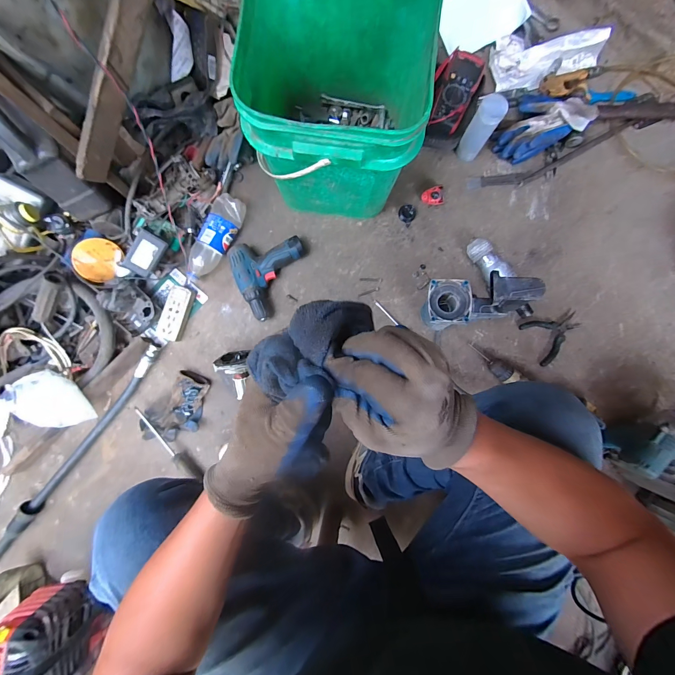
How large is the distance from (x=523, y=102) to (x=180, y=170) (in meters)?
0.836

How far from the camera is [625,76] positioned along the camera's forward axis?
81.3 centimetres

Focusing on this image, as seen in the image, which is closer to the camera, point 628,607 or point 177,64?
point 628,607

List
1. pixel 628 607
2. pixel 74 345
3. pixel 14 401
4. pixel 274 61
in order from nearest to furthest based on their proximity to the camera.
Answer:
pixel 628 607 < pixel 274 61 < pixel 14 401 < pixel 74 345

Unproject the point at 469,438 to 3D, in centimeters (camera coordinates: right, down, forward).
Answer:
(10.6, 8.1, 25.6)

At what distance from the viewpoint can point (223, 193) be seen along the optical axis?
0.759m

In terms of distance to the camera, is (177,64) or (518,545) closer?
(518,545)

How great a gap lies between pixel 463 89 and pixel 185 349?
0.920m

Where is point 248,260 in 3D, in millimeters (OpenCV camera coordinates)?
(-208, -180, 742)

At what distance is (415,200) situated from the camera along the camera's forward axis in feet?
2.614

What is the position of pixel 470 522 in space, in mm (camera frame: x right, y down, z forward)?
(166, 232, 399)

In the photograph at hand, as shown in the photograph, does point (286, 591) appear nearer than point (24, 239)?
Yes

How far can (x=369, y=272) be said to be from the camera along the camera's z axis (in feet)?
2.593

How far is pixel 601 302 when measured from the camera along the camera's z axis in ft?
2.587

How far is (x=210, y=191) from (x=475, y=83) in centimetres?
69.6

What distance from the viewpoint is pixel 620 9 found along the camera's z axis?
2.493 ft

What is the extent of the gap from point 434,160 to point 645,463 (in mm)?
766

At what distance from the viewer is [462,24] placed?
2.755 ft

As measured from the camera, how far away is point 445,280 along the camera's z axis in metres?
0.664

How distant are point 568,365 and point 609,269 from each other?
267mm

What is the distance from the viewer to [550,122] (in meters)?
0.749

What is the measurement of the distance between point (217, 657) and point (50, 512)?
2.312ft

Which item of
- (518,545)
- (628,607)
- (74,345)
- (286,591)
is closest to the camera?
(628,607)
